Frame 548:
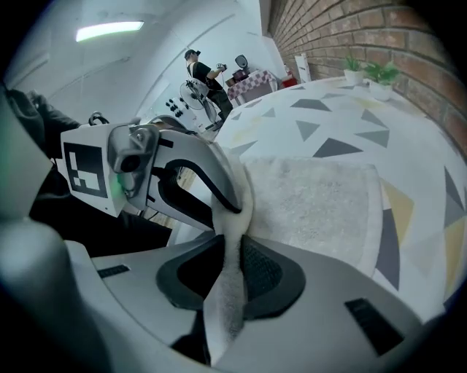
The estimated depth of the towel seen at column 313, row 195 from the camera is 4.3 inches.
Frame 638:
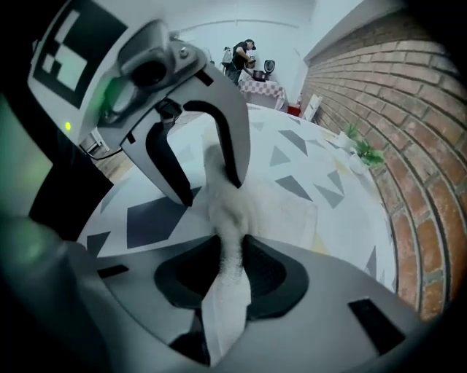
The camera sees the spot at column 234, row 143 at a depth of 3.6 inches.
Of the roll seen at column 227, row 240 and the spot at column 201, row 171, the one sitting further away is the spot at column 201, row 171.
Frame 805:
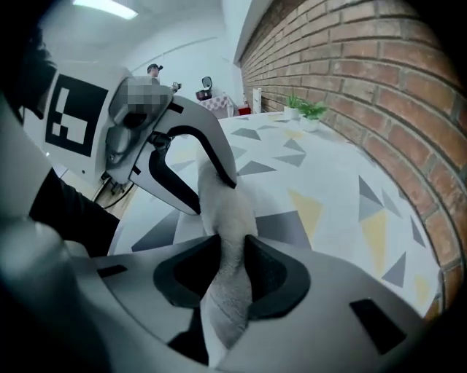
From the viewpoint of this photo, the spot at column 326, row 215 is 4.7 inches away.
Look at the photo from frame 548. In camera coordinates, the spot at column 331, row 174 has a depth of 4.3 inches.
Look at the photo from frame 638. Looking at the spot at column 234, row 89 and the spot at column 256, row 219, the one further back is the spot at column 256, row 219.
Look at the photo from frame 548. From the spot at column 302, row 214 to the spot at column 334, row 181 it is 2.2 inches.
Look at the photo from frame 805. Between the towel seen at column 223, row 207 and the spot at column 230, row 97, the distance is 110.1 inches.
